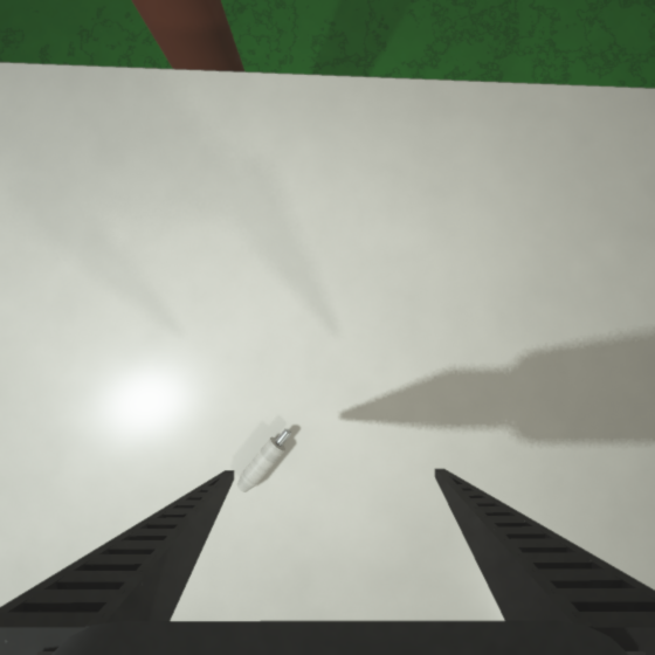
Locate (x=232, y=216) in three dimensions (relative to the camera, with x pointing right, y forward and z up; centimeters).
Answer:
(-6.4, 22.2, 7.5)

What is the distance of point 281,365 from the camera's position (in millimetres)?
218

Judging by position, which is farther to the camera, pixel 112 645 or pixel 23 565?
pixel 23 565

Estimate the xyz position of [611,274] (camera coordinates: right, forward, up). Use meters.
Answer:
(0.185, 0.215, 0.035)

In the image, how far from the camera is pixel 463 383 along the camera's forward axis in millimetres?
215

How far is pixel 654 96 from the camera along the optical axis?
0.714 ft

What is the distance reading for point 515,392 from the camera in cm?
21.4

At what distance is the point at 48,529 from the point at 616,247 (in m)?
0.42

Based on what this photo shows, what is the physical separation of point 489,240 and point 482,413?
0.374ft

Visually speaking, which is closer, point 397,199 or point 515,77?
point 397,199

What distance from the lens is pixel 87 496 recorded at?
21.9 centimetres

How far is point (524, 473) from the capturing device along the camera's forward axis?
21.3 centimetres

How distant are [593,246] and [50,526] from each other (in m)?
0.40

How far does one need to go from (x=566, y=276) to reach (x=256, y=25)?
1.21 metres

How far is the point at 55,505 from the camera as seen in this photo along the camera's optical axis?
8.64 inches

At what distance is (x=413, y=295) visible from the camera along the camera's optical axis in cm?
21.8

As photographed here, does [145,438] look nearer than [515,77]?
Yes
